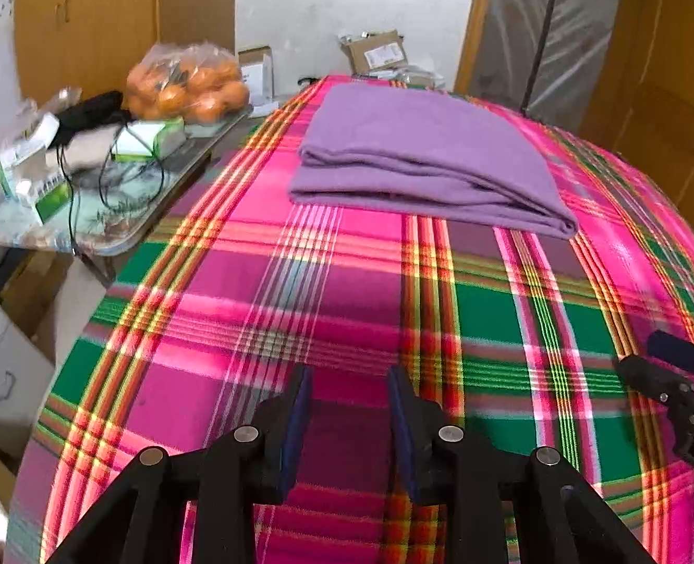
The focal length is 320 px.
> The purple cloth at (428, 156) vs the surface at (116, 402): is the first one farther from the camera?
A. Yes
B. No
A.
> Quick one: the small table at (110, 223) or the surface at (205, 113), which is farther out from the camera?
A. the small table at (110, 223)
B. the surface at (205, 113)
B.
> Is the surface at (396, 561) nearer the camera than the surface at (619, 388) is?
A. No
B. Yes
B.
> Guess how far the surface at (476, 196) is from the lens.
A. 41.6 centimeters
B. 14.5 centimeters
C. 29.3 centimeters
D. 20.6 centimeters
D.
